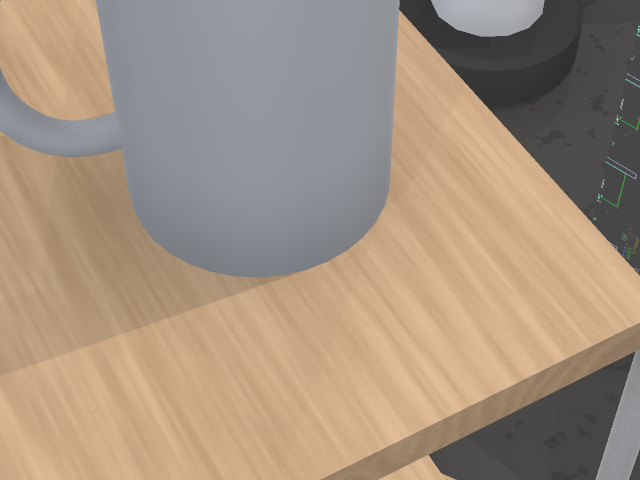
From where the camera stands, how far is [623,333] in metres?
0.348

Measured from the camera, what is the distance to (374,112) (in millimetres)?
334

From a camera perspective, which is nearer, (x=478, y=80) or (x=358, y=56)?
(x=358, y=56)

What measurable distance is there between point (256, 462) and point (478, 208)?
102 millimetres

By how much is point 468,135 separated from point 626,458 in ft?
0.360

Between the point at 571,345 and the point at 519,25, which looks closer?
the point at 571,345

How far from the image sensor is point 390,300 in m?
0.353

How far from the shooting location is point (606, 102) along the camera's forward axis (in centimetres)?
73.5

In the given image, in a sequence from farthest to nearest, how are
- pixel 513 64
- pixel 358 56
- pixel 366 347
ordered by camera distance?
pixel 513 64 → pixel 366 347 → pixel 358 56

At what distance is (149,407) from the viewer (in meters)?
0.332

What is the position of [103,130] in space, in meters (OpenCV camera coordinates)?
(-0.058, -0.029, 0.353)

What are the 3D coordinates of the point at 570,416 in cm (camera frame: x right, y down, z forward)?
(11.5, 8.1, 60.4)

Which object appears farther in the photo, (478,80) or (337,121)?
(478,80)

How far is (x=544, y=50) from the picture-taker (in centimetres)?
71.1

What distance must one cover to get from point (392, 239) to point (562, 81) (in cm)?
40.1

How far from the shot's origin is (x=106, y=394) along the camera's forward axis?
334mm

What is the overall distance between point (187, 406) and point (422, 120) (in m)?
0.120

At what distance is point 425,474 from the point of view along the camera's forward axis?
567 mm

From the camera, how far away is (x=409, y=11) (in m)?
0.731

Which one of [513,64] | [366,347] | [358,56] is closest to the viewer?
[358,56]

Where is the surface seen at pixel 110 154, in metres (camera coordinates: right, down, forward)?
(-0.062, -0.025, 0.388)

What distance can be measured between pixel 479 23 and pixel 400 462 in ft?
1.380
